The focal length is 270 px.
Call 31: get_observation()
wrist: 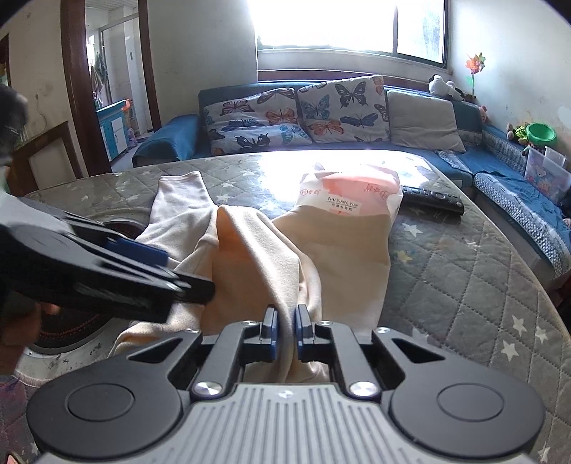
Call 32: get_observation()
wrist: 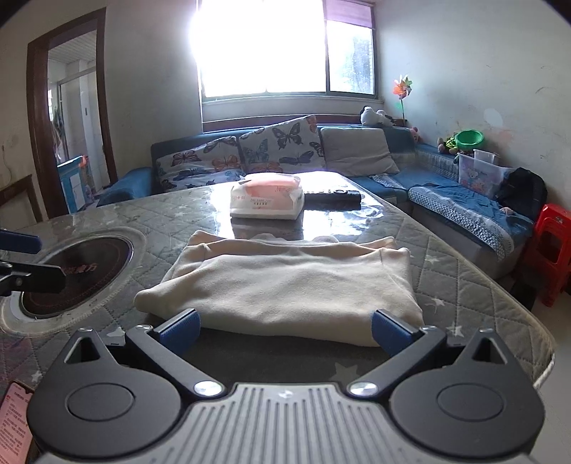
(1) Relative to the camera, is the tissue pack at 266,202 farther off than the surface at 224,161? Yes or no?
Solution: no
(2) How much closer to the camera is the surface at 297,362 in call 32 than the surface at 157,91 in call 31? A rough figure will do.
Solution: 1.37 meters
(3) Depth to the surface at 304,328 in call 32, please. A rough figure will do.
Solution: 0.22 meters
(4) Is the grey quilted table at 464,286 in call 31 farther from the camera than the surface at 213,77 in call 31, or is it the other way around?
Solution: the surface at 213,77 in call 31
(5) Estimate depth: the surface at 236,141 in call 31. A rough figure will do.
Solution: 1.41 meters
